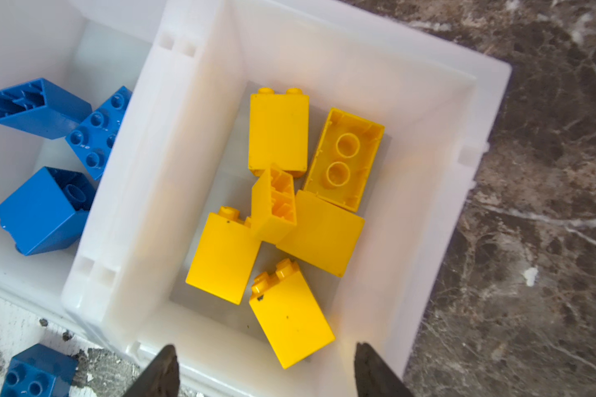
<question>As the camera sees it, are both 'the gripper isn't right of the small blue square brick seen at (x=39, y=375)' and 'the small blue square brick seen at (x=39, y=375) isn't left of the gripper' true?</question>
<answer>No.</answer>
<question>Suppose the picture is spun 180°: on which side of the yellow brick seen at (x=290, y=317) does the small blue square brick seen at (x=39, y=375) land, left or right?</question>
<answer>Right.</answer>
